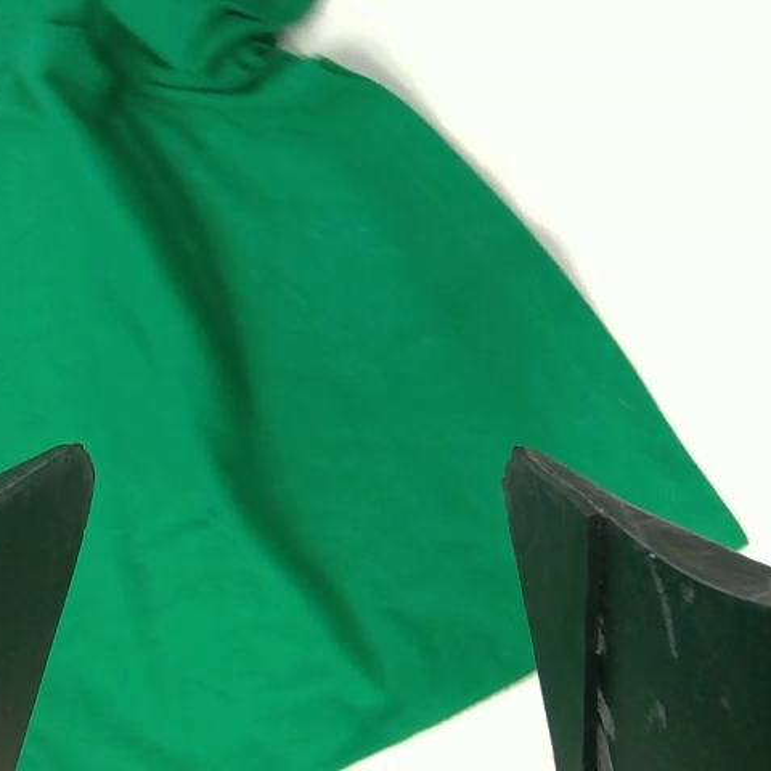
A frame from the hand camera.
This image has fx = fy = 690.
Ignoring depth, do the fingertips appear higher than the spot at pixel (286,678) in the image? yes
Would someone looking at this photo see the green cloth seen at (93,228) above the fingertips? yes
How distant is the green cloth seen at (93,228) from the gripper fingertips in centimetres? 22.1
